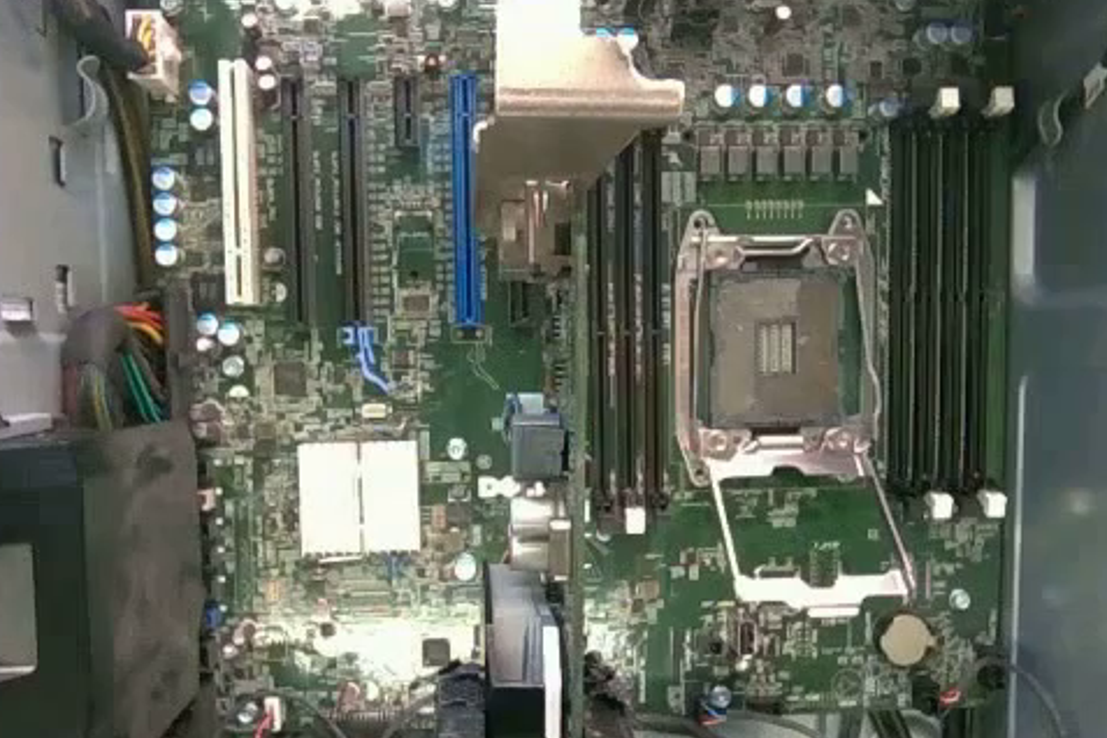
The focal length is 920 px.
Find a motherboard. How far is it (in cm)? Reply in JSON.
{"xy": [699, 391], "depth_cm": 34.4}
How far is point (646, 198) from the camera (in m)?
0.336
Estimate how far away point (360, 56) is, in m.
0.333
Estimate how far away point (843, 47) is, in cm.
33.8
